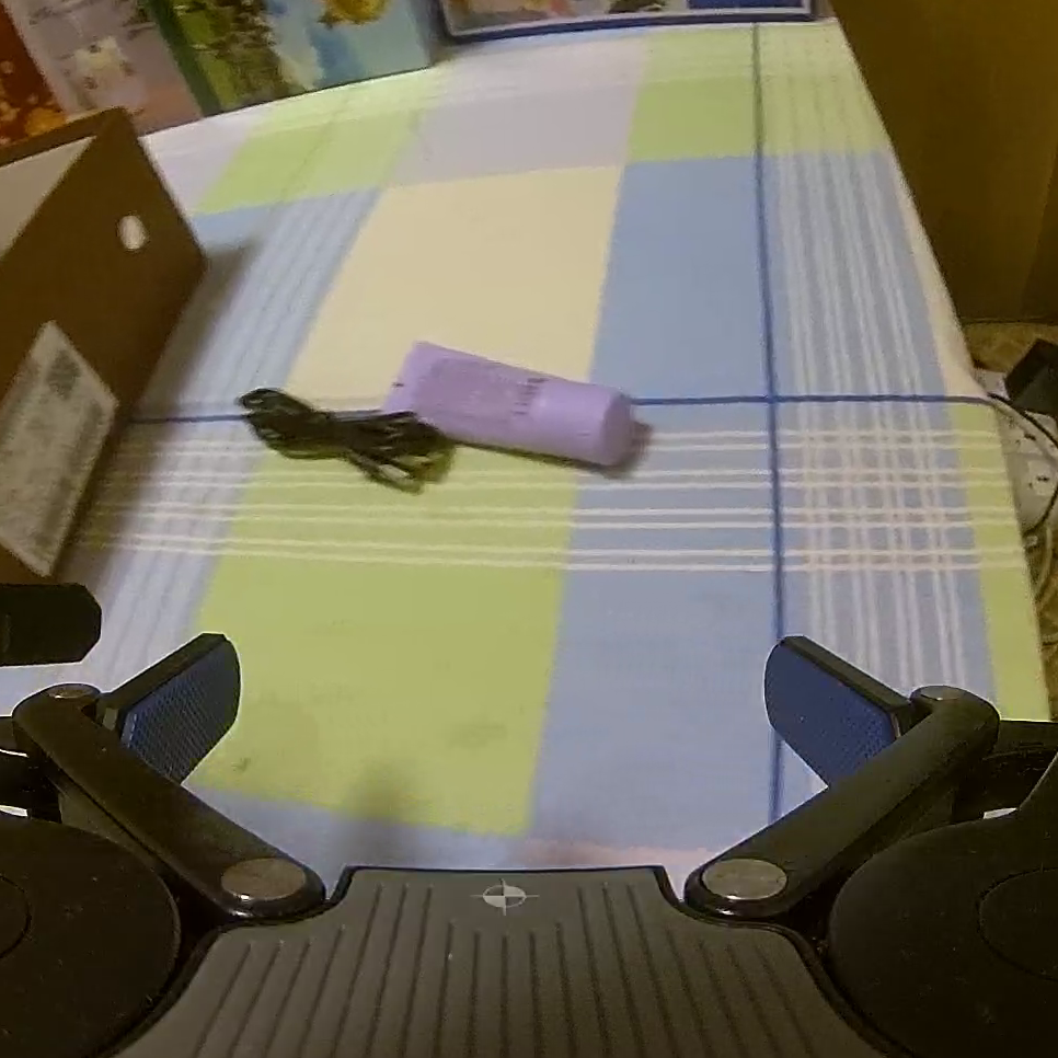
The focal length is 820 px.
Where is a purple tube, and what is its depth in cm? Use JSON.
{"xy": [483, 403], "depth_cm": 32.1}
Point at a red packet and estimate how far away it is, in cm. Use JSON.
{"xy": [9, 101], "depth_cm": 60.2}
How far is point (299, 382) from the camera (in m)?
0.383
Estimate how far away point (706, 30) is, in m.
0.516
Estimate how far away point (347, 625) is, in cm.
29.5
